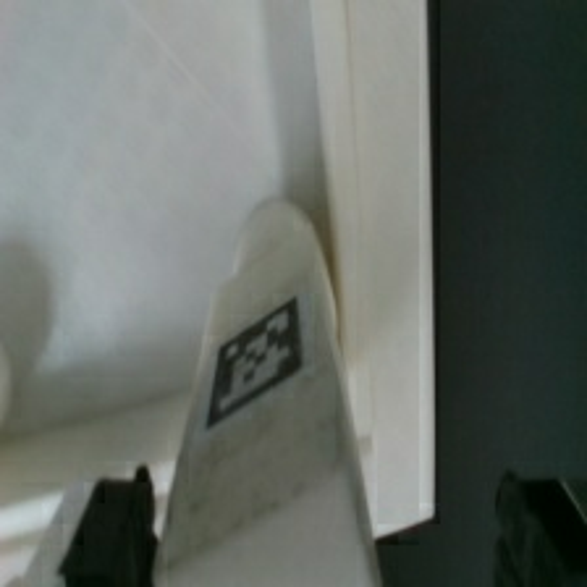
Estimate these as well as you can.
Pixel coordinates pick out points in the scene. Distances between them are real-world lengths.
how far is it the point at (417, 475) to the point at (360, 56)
3.1in.
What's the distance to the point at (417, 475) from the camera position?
5.4in.
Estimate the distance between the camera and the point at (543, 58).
5.4in.
